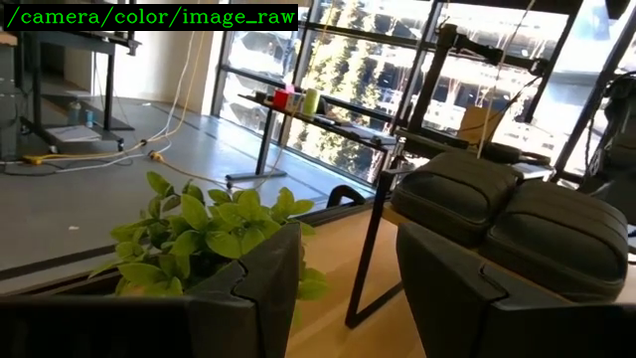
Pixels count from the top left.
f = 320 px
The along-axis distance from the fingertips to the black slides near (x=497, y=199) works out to 16.8 centimetres.
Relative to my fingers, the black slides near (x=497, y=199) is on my right.
